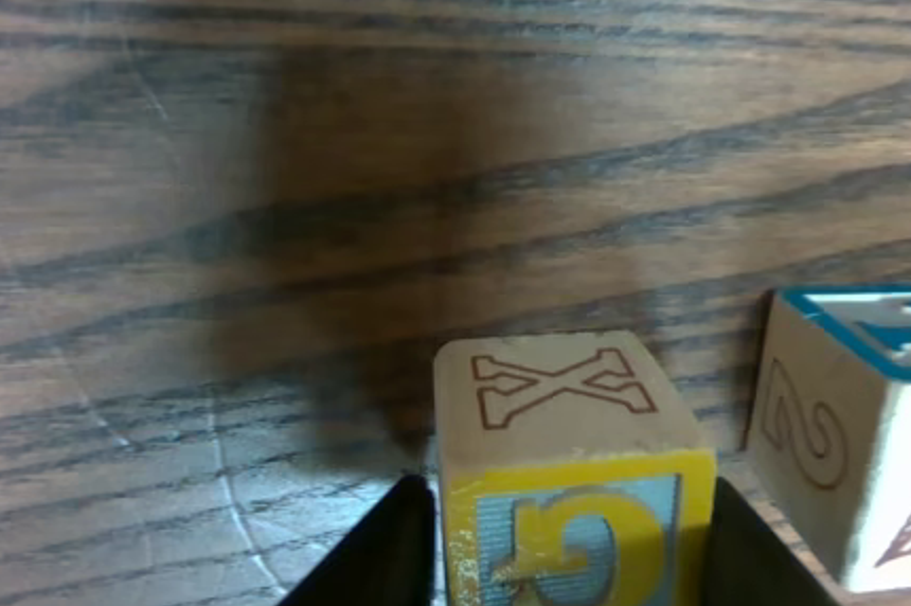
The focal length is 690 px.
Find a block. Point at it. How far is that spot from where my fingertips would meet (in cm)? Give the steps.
Where the fingertips would meet: pixel (548, 514), depth ≈ 9.5 cm
Block: pixel (579, 467), depth ≈ 7.4 cm
Ahead = object depth - fingertip depth = 7.4 - 9.5 = -2.1 cm
Right of the fingertips ≈ 0.4 cm
Down from the fingertips ≈ -1.3 cm
Straight-line distance = √(ahead² + right² + down²) = √((-2.1)² + 0.4² + (-1.3)²) = 2.5 cm
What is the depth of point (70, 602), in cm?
10.0
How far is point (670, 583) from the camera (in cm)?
7.9
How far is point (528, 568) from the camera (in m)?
0.07
